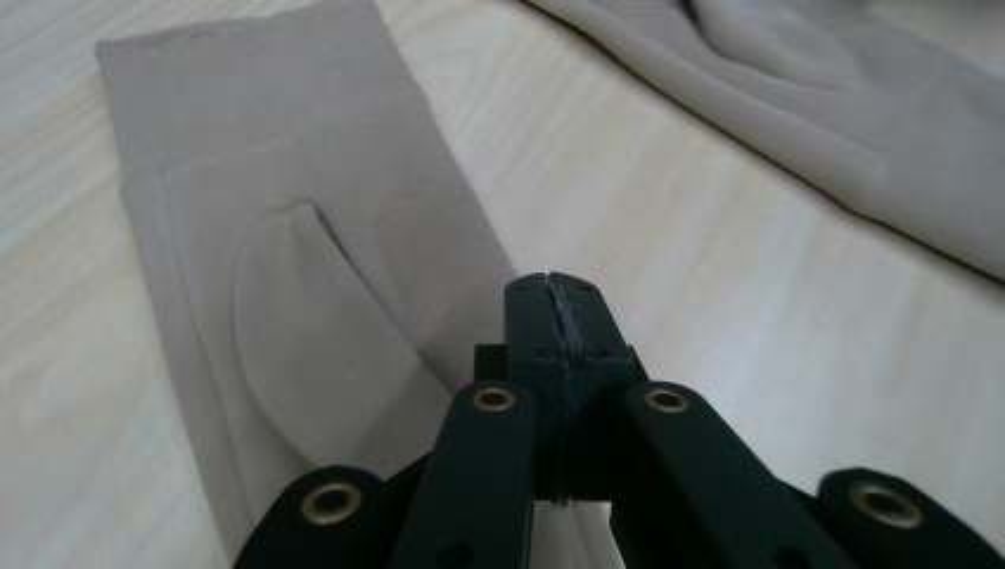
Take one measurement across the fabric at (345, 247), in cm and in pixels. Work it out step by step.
Physical span ~ 9.4 cm
Edges: (152, 302), (480, 209)
Span in pixels = sqrt((480 - 152)**2 + (302 - 209)**2) = 341 px
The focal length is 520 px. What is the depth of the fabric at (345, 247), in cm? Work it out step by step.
Depth = focal length * physical span / span in pixels = 520 * 9.4 / 341 = 14.3 cm
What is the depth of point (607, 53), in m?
0.192
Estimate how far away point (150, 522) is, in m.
0.116
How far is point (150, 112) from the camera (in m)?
0.161
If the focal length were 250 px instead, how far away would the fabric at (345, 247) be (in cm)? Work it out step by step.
Depth = focal length * physical span / span in pixels = 250 * 9.4 / 341 = 6.9 cm
